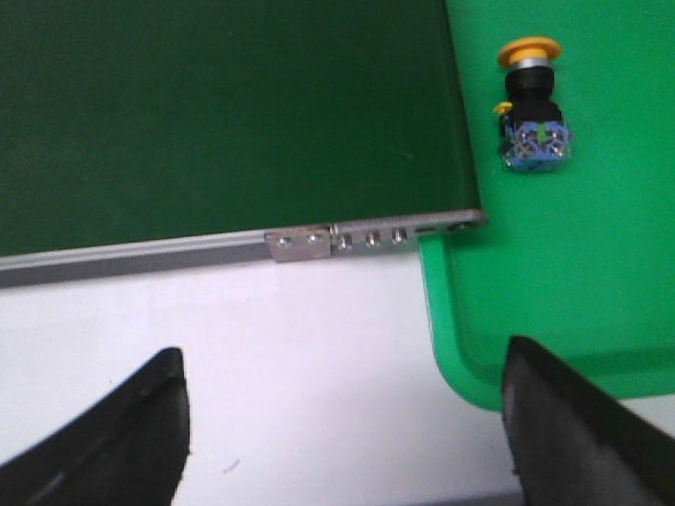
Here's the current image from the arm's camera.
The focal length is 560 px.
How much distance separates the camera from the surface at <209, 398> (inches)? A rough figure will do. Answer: 13 in
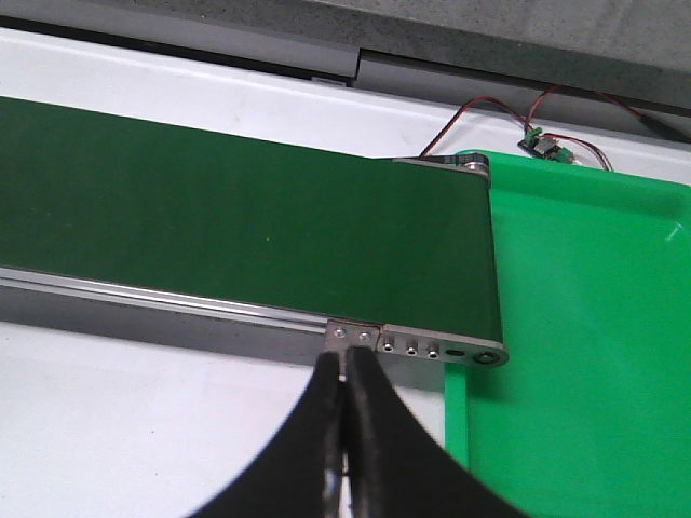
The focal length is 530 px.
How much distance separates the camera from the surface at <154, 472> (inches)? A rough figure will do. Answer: 13 in
